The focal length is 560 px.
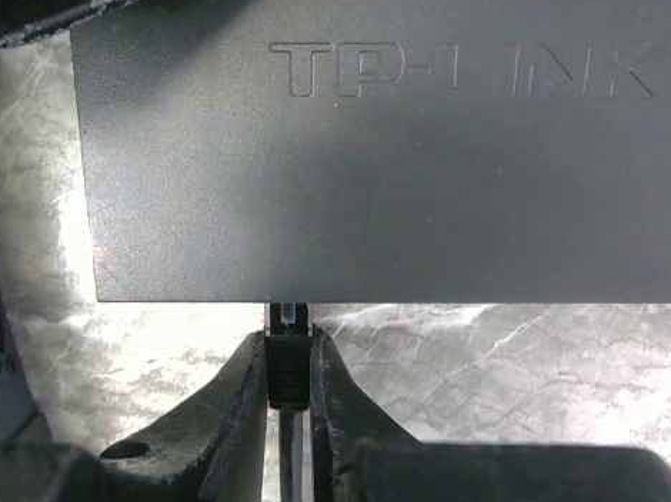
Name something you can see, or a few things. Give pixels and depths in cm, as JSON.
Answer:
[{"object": "black plug", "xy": [287, 354], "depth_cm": 13.6}]

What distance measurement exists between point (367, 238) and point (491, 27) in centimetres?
4.8

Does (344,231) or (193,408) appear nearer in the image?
(193,408)

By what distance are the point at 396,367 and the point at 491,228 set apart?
5.3cm

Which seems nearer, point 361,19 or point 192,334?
point 361,19

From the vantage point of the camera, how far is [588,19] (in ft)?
0.37

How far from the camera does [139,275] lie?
0.12 meters

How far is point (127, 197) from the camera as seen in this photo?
116mm

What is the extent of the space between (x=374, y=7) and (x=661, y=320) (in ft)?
0.38

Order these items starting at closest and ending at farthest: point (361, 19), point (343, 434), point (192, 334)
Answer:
point (343, 434), point (361, 19), point (192, 334)

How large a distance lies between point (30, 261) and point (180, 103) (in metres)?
0.07

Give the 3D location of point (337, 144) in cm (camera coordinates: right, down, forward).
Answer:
(0.0, -2.2, 11.6)

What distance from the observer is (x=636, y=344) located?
6.21 inches

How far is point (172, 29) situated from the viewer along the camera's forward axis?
0.11 m

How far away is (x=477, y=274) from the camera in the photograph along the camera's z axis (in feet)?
0.41

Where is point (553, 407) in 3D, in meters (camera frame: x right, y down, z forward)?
(0.062, 0.045, 0.161)

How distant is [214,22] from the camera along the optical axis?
0.359ft

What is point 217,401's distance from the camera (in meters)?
0.10
